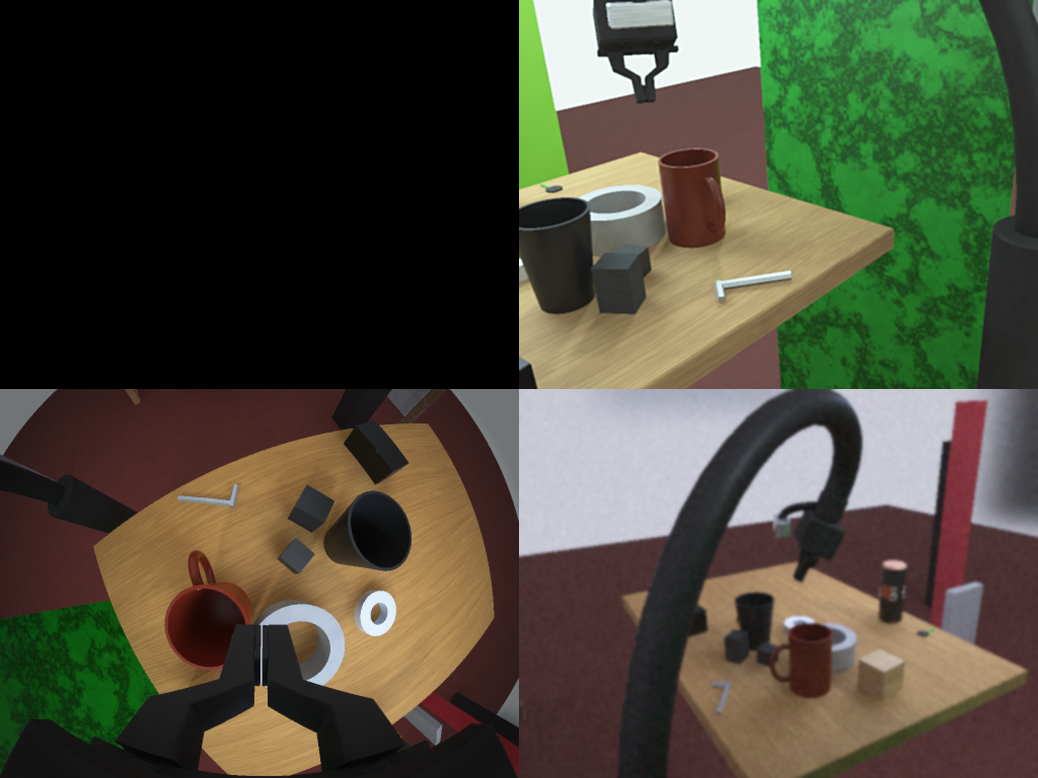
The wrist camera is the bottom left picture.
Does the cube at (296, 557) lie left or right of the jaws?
right
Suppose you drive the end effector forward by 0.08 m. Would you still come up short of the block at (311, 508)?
Yes
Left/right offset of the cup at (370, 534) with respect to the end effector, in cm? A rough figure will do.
right by 14
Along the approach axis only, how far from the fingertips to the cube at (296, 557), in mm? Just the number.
161
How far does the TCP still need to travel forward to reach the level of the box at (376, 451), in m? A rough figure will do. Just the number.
0.21
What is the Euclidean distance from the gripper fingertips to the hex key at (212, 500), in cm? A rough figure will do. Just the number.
22
